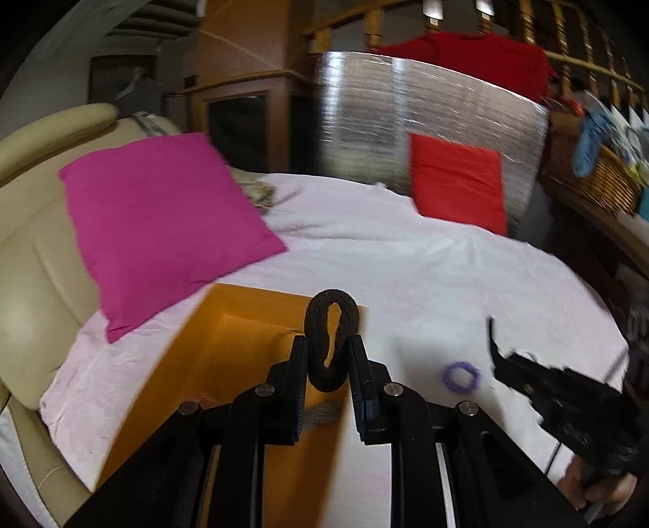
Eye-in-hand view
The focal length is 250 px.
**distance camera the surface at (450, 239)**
Approx. 0.592 meters

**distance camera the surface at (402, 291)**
Approx. 0.405 meters

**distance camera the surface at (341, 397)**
Approx. 0.243 meters

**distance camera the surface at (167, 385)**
Approx. 0.221 meters

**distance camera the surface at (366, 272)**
Approx. 0.449 meters

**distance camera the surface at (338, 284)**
Approx. 0.413 meters

